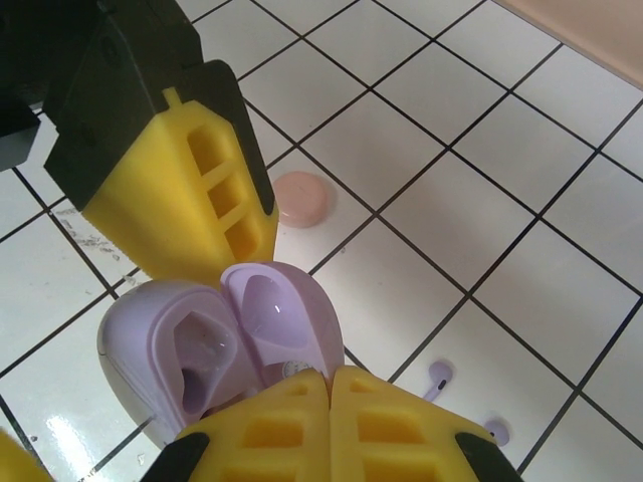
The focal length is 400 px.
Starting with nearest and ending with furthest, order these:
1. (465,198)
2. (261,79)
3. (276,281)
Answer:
(276,281), (465,198), (261,79)

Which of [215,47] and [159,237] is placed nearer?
[159,237]

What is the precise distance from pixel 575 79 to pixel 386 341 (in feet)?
1.11

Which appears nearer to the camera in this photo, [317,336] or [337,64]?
[317,336]

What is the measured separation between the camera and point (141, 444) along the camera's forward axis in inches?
10.55

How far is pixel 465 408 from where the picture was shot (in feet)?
0.92

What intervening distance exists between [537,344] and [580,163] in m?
0.18

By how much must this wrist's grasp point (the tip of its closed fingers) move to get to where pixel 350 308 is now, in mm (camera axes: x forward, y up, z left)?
(214, -15, -20)

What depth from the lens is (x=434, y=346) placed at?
0.30 metres

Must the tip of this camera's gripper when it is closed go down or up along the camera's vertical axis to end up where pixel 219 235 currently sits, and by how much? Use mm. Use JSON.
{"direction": "up", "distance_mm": 37}

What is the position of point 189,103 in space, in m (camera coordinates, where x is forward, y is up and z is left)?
(0.085, 0.031, 0.028)

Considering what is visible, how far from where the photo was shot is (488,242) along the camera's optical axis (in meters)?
0.33

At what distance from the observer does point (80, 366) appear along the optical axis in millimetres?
288

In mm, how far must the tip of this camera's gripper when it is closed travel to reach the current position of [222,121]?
69

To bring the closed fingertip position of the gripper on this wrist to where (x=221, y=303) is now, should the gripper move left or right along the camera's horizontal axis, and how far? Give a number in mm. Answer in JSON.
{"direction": "left", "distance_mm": 23}

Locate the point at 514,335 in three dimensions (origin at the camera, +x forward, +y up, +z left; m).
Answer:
(0.300, -0.069, -0.148)

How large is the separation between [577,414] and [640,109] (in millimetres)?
307

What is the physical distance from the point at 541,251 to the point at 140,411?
0.33 meters

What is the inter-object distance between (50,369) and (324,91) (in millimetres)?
332

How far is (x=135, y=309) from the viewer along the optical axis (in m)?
0.07

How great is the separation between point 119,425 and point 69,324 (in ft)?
0.28

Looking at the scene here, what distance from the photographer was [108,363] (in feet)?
0.27

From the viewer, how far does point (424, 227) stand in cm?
33.6

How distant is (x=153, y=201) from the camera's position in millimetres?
91

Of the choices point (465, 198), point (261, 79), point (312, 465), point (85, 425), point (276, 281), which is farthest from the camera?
point (261, 79)

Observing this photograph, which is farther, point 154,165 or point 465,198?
point 465,198

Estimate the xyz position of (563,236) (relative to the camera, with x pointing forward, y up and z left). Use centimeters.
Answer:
(33.4, 0.7, -20.5)
